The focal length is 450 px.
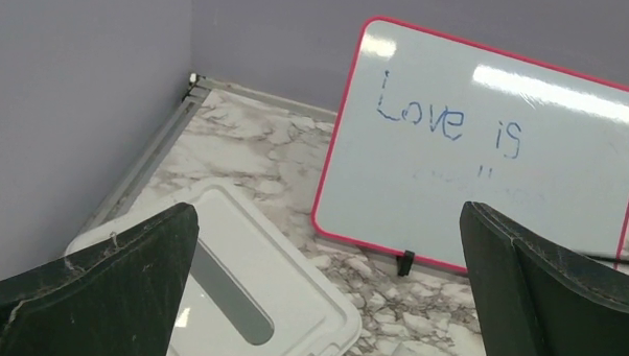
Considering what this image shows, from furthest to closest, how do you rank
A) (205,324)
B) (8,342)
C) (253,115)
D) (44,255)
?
1. (253,115)
2. (44,255)
3. (205,324)
4. (8,342)

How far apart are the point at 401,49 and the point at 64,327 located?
22.03 inches

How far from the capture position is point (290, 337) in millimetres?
495

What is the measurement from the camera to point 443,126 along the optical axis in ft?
1.92

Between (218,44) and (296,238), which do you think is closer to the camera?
(296,238)

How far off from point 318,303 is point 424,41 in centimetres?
35.8

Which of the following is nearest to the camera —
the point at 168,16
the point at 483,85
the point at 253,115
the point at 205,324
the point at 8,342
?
the point at 8,342

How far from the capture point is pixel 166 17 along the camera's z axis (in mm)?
651

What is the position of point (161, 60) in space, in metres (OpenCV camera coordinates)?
(-0.222, -0.173, 0.672)

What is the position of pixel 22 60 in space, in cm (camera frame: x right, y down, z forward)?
(-24.6, -10.0, 39.6)

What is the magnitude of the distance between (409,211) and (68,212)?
16.02 inches

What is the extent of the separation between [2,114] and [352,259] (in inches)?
15.88

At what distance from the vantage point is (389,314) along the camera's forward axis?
0.55m

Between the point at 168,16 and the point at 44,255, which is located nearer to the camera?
the point at 44,255

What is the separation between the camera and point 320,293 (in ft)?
1.77

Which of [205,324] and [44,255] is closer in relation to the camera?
[205,324]

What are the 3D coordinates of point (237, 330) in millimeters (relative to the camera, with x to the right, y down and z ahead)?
(-79, 159, 488)

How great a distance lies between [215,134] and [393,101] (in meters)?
0.29

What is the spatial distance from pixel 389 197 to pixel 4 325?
53.9 centimetres

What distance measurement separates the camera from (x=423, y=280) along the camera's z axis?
1.956 ft

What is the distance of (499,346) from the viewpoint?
113 millimetres

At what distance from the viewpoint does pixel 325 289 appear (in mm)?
543

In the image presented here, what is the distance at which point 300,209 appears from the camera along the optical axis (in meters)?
0.64
